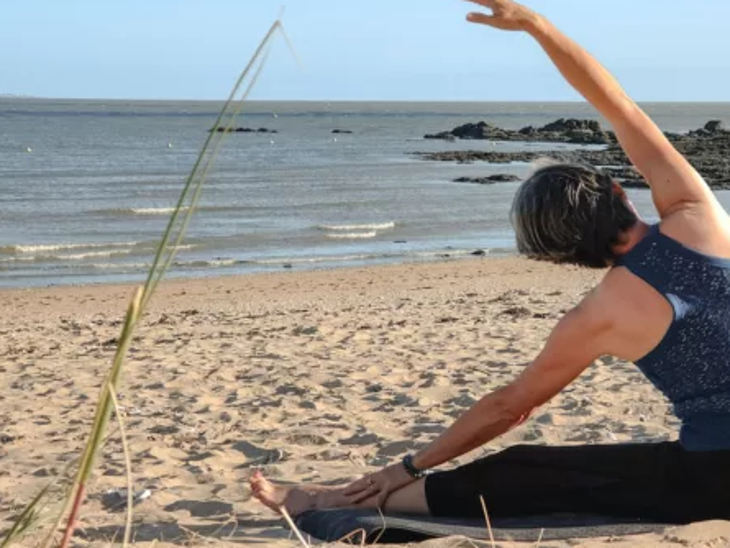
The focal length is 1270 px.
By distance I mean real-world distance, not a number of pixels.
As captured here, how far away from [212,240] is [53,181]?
1316cm

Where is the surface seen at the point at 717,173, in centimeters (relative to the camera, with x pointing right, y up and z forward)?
(889, 256, 3153)

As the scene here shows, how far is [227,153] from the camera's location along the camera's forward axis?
149ft

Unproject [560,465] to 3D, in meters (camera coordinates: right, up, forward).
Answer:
(0.52, -0.51, 3.33)

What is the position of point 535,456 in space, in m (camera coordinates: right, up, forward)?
(0.45, -0.49, 3.34)

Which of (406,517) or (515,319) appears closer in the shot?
(406,517)

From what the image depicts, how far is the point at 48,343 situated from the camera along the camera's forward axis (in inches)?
354

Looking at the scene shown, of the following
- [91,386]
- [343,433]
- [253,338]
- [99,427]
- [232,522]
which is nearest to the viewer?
[99,427]

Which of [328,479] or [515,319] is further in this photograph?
[515,319]

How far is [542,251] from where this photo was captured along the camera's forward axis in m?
3.03

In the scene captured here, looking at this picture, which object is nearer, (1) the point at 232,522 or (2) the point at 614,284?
(2) the point at 614,284

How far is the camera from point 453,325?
8871mm

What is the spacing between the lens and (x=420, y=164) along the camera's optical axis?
1510 inches

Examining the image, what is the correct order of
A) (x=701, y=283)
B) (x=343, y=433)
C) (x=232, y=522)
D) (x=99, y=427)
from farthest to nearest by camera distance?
(x=343, y=433), (x=232, y=522), (x=701, y=283), (x=99, y=427)

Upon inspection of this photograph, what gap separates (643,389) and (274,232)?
14883mm

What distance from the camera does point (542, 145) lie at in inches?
2042

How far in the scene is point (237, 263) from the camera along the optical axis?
16605 millimetres

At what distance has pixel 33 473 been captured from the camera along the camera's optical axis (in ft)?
15.4

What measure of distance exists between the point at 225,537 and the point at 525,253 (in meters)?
1.25

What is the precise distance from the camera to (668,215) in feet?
9.92

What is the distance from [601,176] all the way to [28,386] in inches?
176

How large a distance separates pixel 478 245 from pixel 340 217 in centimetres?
476

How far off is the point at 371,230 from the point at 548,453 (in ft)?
57.3
